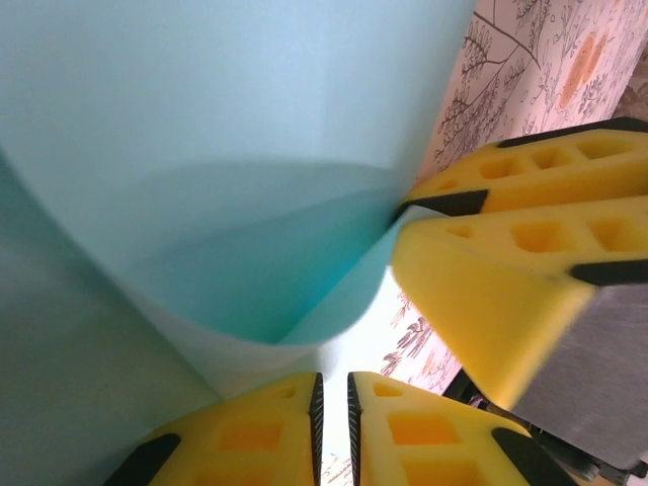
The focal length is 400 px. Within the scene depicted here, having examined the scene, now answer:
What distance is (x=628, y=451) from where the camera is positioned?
84mm

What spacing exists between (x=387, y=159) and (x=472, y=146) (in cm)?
5.5

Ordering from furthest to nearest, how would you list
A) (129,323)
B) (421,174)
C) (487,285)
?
(421,174) > (487,285) > (129,323)

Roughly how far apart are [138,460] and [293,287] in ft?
0.123

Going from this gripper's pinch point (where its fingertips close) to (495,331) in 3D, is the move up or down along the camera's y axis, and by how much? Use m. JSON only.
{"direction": "up", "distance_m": 0.017}

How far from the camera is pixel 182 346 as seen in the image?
6.1cm

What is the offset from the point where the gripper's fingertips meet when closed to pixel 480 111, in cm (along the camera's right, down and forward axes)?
(4.5, -7.5, 2.6)

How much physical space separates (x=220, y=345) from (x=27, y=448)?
0.092 feet

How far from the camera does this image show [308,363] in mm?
99

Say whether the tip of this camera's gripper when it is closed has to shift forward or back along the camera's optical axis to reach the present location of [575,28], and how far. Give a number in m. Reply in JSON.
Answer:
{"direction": "forward", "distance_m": 0.075}

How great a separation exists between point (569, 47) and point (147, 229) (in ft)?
0.655

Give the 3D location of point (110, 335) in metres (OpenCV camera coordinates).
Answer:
(-0.028, 0.012, 0.050)

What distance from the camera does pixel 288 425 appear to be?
0.066 meters

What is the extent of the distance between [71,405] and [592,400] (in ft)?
0.293

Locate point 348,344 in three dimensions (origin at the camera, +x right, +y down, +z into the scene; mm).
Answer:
(6, 30, 116)

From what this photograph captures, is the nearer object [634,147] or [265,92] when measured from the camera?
[265,92]

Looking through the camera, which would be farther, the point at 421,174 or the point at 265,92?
the point at 421,174

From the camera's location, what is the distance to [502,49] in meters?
0.113

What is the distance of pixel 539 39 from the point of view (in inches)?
5.34

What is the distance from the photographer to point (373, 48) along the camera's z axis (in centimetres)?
6.7

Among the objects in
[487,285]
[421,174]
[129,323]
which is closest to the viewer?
[129,323]

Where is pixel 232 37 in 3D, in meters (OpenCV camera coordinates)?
(-0.011, -0.024, 0.046)

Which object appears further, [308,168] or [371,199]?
[371,199]

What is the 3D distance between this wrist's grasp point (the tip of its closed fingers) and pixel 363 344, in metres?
0.034

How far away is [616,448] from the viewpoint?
84 mm

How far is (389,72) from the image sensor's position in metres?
0.074
